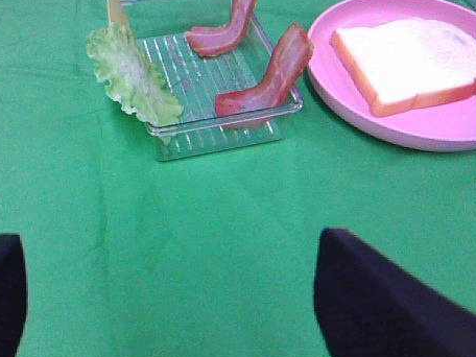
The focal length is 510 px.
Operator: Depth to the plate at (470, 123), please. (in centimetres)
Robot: ~47.2cm
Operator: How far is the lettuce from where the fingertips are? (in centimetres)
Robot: ~32.2cm
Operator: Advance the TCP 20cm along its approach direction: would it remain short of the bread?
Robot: yep
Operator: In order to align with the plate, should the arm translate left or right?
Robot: right
